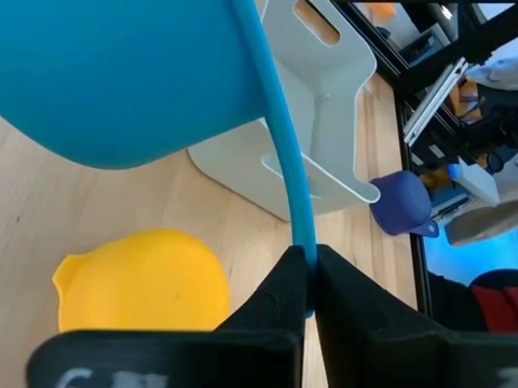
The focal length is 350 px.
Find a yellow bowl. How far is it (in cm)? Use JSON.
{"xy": [147, 285], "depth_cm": 16.2}
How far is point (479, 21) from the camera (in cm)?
51.5
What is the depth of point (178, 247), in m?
0.180
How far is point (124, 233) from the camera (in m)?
0.208
